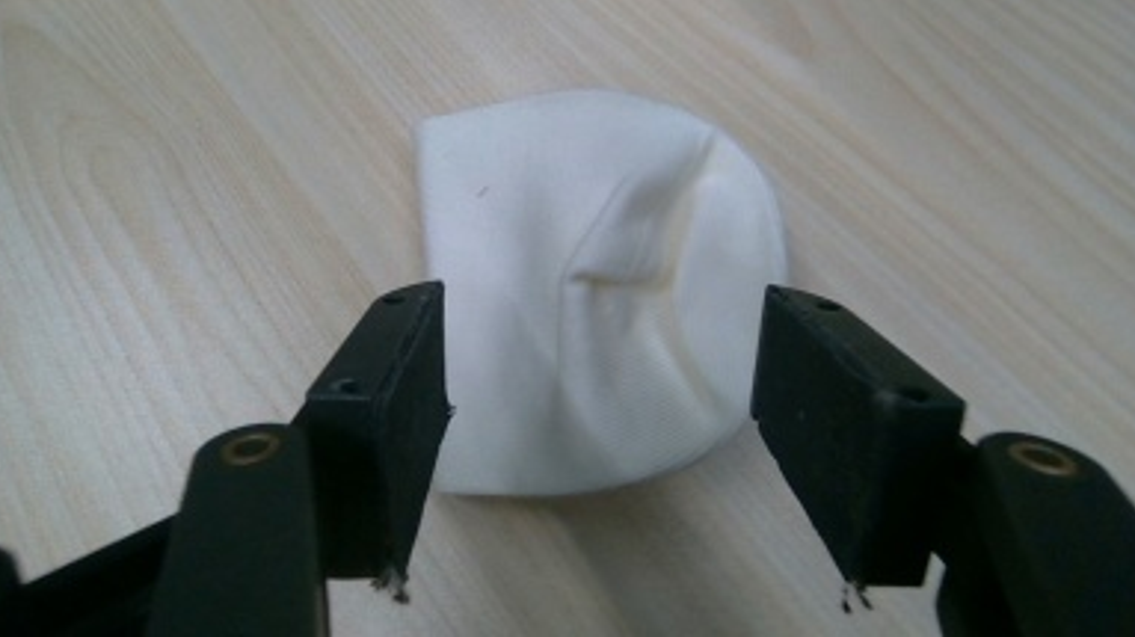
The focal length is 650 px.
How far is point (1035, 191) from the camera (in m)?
0.163
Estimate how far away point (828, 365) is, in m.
0.078
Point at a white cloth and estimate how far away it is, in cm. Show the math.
Pixel: (603, 214)
Endpoints: (595, 94), (617, 484)
Size in the image = sqrt((617 - 595)^2 + (484 - 94)^2) = 391 px
True size: about 8.0 cm
Distance from the camera = focal length * true size / size in the image = 650 * 8.0 / 391 = 13.3 cm
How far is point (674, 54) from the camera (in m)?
0.176
